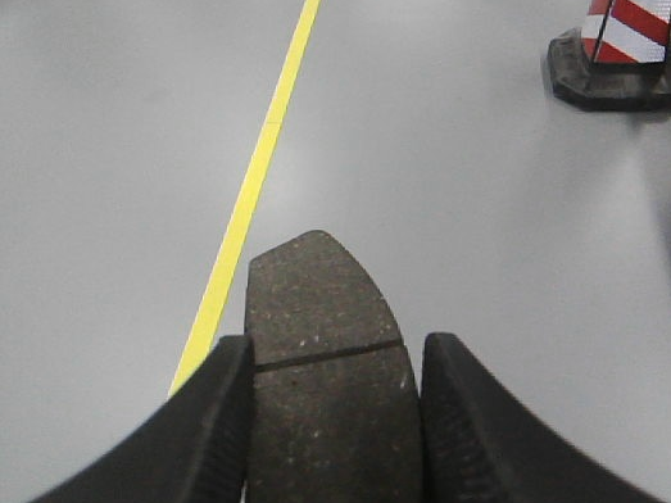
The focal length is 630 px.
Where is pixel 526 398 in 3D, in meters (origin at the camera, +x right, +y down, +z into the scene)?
(0.356, 0.273, 1.199)

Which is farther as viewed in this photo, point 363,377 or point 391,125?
point 391,125

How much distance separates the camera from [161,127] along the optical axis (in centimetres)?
189.1

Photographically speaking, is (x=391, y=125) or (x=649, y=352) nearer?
(x=649, y=352)

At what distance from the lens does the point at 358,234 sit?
152.9 cm

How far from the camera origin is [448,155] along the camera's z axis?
1692 mm

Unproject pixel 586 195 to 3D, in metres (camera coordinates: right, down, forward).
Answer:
(0.613, -0.137, 1.545)

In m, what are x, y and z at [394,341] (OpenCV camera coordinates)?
(0.012, 0.019, 0.132)

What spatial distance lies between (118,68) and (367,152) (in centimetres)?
98.5

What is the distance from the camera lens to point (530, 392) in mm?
1212

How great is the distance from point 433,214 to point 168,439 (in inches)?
58.34

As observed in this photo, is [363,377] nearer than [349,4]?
Yes

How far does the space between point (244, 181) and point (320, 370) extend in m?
1.601

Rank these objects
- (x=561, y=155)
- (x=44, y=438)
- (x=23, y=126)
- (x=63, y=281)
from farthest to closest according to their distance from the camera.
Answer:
(x=23, y=126), (x=561, y=155), (x=63, y=281), (x=44, y=438)

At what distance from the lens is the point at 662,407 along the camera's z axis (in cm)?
117.3

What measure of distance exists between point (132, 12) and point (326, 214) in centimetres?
139.6

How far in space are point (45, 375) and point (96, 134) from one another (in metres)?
0.834

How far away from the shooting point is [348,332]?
134mm

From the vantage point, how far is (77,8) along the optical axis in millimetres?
2474

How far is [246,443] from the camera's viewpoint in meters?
0.113

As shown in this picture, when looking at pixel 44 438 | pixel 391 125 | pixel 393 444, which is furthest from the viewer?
pixel 391 125

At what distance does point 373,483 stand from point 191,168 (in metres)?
1.710

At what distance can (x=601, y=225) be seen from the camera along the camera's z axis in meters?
1.479
